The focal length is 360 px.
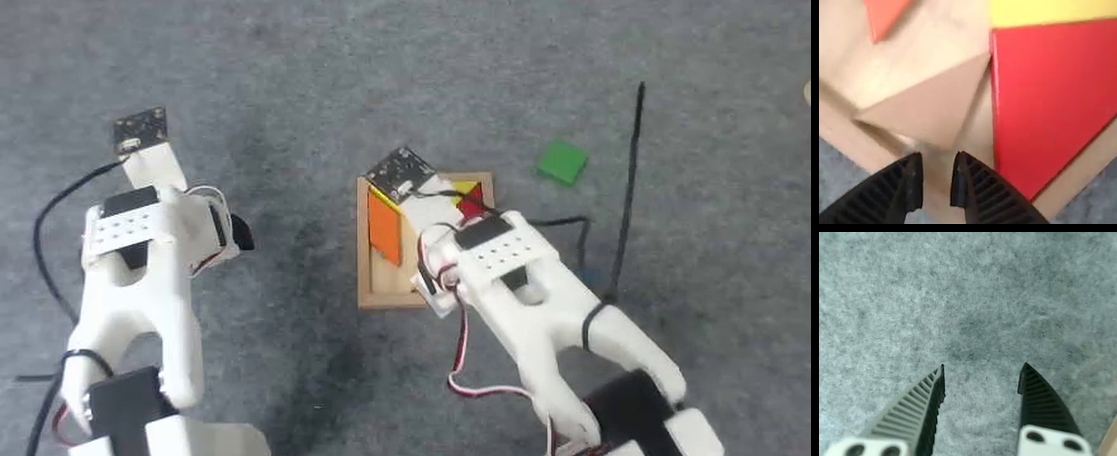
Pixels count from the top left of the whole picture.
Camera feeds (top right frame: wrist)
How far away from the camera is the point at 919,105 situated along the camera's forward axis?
0.118 m

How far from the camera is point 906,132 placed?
119 millimetres

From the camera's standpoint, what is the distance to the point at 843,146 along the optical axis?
116 mm

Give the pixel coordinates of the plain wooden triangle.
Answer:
(925, 107)

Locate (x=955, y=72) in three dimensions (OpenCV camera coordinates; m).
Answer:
(-0.004, -0.013, 0.117)

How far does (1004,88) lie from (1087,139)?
34 millimetres

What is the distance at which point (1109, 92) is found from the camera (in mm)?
120

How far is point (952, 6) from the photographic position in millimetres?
112

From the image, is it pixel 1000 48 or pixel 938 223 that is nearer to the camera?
pixel 1000 48

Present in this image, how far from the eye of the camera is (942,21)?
4.44 inches

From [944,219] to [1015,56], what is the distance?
63mm

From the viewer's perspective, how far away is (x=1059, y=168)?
12.5 cm

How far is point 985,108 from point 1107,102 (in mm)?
40

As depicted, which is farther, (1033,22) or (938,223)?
(938,223)

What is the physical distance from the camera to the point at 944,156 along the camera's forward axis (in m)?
0.126

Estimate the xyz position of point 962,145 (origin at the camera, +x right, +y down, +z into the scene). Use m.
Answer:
(-0.002, 0.012, 0.127)

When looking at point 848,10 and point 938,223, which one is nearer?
point 848,10

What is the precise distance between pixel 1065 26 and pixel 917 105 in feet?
0.174
